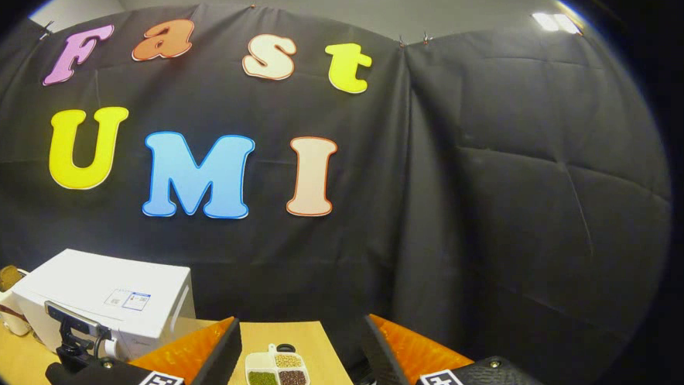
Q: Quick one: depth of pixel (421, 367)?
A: About 7.7 cm from the camera.
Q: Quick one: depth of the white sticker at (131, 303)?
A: About 27.9 cm from the camera.
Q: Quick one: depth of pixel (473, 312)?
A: About 60.4 cm from the camera.
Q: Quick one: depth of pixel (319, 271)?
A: About 78.7 cm from the camera.
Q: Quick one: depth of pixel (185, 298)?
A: About 40.7 cm from the camera.
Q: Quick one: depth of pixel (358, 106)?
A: About 87.4 cm from the camera.
